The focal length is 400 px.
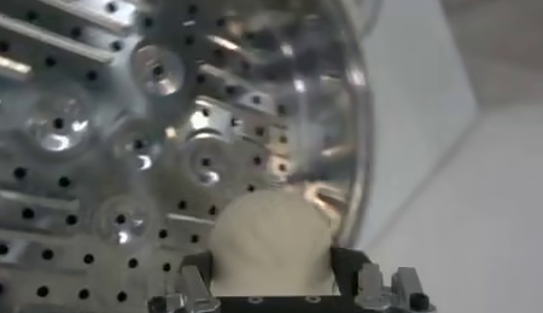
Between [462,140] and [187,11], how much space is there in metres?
0.598

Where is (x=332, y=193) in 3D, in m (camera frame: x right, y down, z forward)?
(0.046, 0.029, 0.304)

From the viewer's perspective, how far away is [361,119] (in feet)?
0.950

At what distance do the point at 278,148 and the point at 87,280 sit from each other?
0.172 metres

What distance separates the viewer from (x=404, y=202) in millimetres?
647

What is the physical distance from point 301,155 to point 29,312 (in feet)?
0.725

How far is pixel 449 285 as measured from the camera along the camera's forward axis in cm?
50.0

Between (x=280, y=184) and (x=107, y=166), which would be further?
(x=280, y=184)

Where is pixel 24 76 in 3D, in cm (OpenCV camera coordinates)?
(-14.7, -4.7, 23.1)

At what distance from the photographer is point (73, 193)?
248 millimetres

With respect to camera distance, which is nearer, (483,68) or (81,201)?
(81,201)

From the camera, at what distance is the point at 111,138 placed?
260 millimetres

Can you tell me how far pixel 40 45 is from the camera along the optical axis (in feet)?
0.771

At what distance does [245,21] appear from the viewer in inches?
12.30

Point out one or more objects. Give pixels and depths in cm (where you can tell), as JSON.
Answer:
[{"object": "bun", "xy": [273, 244]}, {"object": "shiny holed tray", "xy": [85, 132], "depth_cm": 25.1}]

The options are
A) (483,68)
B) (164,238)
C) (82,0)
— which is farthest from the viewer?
(483,68)

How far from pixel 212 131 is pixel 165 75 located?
5.3cm

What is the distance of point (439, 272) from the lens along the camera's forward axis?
1.715 ft
